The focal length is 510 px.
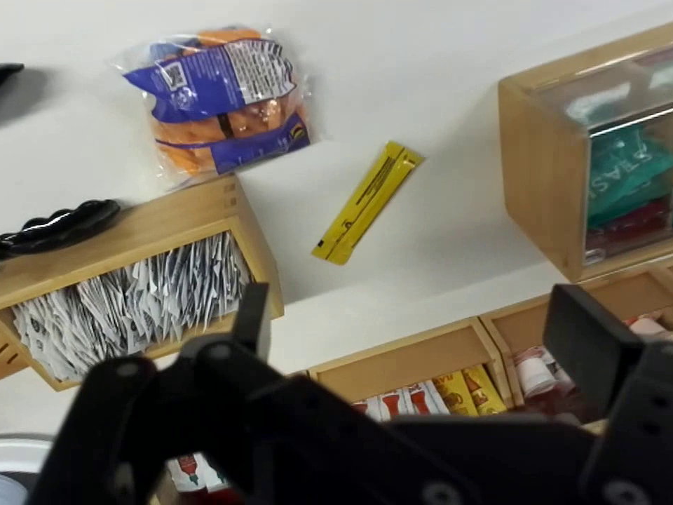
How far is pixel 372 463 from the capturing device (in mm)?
75

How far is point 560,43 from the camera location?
347 millimetres

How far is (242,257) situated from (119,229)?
85mm

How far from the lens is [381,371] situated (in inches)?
18.28

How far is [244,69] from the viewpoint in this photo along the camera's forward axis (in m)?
0.295

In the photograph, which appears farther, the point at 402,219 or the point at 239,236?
the point at 402,219

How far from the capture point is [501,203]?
415 millimetres

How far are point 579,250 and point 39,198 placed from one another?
0.355 m

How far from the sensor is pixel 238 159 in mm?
321

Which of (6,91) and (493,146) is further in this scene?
(493,146)

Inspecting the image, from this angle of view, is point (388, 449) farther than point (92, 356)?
No

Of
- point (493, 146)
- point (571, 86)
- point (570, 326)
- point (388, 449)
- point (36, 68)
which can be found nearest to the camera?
point (388, 449)

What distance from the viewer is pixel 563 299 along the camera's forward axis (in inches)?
6.00

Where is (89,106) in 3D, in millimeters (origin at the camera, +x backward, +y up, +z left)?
(-314, 91, 154)

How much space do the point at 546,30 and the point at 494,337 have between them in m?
0.249

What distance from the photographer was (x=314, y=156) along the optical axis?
1.186 feet

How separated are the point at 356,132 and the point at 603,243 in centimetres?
17.6

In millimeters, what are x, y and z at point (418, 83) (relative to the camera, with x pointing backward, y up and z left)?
(-345, 112, -54)

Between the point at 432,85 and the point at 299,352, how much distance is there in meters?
0.256

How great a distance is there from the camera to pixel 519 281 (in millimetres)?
467

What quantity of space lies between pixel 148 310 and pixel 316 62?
0.194 metres

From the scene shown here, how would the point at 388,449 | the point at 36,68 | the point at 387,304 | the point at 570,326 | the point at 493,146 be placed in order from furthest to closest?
the point at 387,304 → the point at 493,146 → the point at 36,68 → the point at 570,326 → the point at 388,449

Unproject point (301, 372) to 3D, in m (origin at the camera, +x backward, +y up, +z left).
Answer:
(-0.486, -0.114, 0.034)
